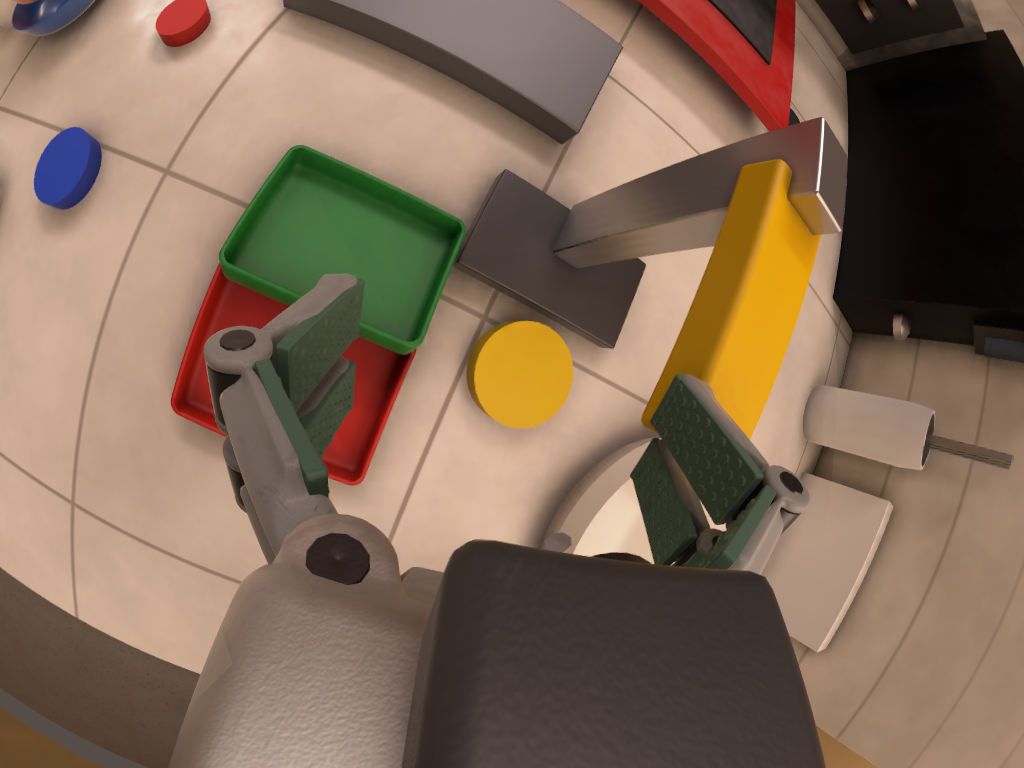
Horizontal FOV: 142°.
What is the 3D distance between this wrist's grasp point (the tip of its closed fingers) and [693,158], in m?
0.180

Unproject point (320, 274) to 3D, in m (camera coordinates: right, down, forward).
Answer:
(-0.132, -0.075, 0.257)

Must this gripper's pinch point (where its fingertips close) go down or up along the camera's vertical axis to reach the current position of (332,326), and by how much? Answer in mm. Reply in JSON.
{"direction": "up", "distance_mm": 18}

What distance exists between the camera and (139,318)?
0.225 metres

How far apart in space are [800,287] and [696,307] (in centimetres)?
5.3

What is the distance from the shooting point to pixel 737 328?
0.134m

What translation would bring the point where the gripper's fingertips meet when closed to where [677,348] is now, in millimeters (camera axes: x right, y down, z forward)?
(63, -17, 16)

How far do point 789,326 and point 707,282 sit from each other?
0.140 feet

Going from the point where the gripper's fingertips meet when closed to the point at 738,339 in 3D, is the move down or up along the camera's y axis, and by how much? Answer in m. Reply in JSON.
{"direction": "up", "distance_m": 0.019}

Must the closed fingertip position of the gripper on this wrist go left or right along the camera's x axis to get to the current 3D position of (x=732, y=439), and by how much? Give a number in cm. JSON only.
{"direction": "right", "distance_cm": 5.9}

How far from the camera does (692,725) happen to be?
0.74 inches

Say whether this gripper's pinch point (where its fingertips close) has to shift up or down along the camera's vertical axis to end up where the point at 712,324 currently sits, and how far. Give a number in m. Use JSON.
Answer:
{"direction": "up", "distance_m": 0.025}

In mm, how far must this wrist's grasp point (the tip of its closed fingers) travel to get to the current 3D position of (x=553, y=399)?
213

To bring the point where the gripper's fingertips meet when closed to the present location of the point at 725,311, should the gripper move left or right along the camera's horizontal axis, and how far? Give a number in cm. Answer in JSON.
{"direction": "right", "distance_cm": 7.7}

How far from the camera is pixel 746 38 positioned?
0.339 meters

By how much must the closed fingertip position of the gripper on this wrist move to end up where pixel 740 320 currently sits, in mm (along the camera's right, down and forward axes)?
(82, -26, -2)

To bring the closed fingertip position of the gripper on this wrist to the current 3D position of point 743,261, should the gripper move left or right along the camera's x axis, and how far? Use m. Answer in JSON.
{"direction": "right", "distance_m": 0.087}

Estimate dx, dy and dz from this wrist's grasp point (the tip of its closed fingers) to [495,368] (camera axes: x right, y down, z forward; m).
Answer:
(-0.014, -0.015, 0.186)

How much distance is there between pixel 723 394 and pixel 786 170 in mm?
100

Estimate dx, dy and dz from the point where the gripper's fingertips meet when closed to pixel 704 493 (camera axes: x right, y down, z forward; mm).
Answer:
(54, 28, -30)
